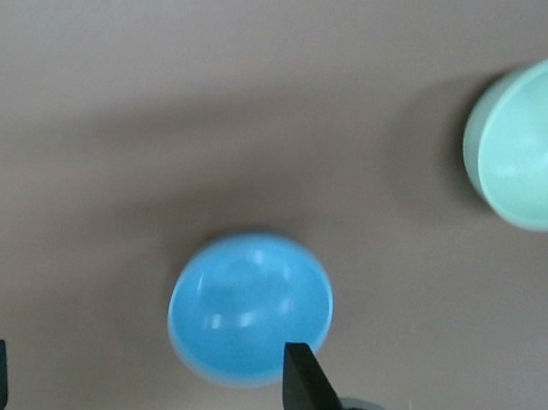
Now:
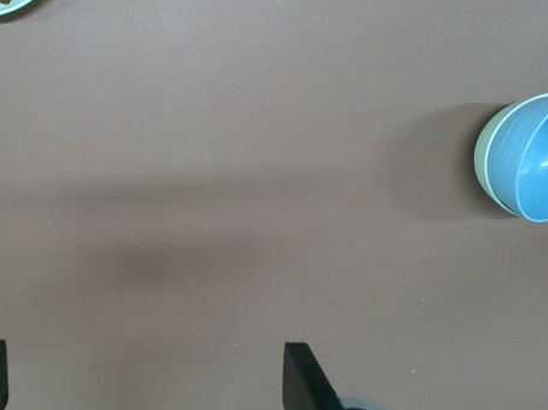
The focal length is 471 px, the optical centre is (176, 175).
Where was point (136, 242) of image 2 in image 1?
[40, 316]
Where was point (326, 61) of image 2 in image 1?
[247, 48]
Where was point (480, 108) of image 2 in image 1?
[470, 80]
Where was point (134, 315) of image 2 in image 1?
[59, 397]
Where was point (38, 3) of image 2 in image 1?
out of view
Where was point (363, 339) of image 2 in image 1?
[347, 382]
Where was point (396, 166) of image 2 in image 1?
[362, 173]
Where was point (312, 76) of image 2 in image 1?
[232, 72]
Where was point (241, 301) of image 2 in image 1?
[188, 364]
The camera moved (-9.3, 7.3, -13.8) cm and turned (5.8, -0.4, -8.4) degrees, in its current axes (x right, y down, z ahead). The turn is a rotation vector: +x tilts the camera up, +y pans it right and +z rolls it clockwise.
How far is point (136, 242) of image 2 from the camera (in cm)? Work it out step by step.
In image 1: (40, 316)
Lens distortion: small
Corrected for the turn = (40, 316) rotated by (-5.8, 0.4, 8.4) degrees = (16, 347)
Shift in x = 16 - 136 = -120 px
Pixels from centre = 16 - 176 = -160 px
Depth = (focal length × move right - pixels from centre × move ahead) / shift = (471 × (-9.3) - (-160) × (-13.8)) / (-120) = (-4380.3 - 2208) / (-120) = -6588.3 / (-120) = 54.9 cm
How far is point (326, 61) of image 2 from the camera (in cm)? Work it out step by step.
In image 1: (247, 48)
Lens distortion: small
Corrected for the turn = (247, 48) rotated by (-5.8, 0.4, 8.4) degrees = (263, 109)
Shift in x = 263 - 326 = -63 px
Pixels from centre = 263 - 176 = 87 px
Depth = (focal length × move right - pixels from centre × move ahead) / shift = (471 × (-9.3) - 87 × (-13.8)) / (-63) = (-4380.3 - (-1200.6)) / (-63) = -3179.7 / (-63) = 50.5 cm
